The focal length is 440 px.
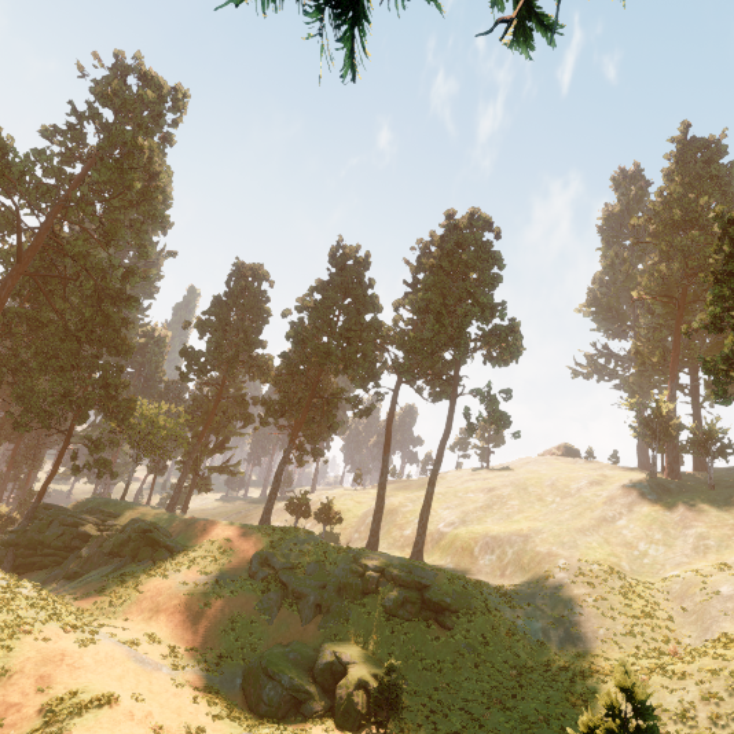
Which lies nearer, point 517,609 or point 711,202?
point 517,609

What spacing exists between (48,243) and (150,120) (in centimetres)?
1775

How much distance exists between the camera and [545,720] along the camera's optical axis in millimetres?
20237

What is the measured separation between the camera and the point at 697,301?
6043cm

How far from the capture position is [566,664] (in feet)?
80.3

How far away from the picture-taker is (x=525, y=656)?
83.9ft

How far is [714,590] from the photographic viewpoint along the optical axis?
84.4ft

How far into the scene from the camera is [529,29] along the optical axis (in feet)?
33.7

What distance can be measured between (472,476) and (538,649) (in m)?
41.3

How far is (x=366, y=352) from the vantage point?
42.7m

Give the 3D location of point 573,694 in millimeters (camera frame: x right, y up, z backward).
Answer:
(10375, -16412, -21333)

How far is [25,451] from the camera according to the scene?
63373mm

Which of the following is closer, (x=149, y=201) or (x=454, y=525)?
(x=454, y=525)

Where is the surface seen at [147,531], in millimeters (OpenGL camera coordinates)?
(-17183, -12996, -35247)

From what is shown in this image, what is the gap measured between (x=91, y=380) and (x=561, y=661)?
4617 cm

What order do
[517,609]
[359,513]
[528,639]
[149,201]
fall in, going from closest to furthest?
[528,639], [517,609], [149,201], [359,513]

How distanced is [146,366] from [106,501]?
3793cm

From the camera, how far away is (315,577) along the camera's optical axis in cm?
3059

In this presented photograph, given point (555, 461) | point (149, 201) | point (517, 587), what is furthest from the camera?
point (555, 461)

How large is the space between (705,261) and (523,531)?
128ft

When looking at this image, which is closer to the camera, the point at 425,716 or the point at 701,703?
the point at 701,703

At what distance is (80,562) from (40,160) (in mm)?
36842

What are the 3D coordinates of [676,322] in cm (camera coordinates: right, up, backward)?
(4077, 579, -5611)
